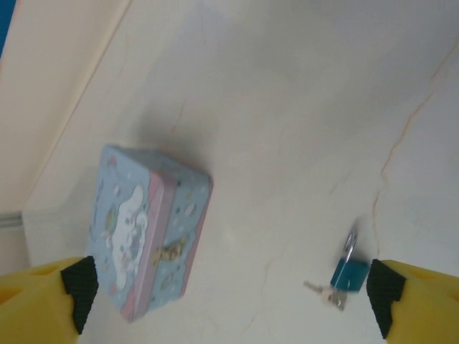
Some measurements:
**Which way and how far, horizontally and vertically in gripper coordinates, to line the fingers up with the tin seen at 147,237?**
left 8.4 centimetres, down 11.4 centimetres

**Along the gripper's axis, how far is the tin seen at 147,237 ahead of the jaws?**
around 15.4 centimetres

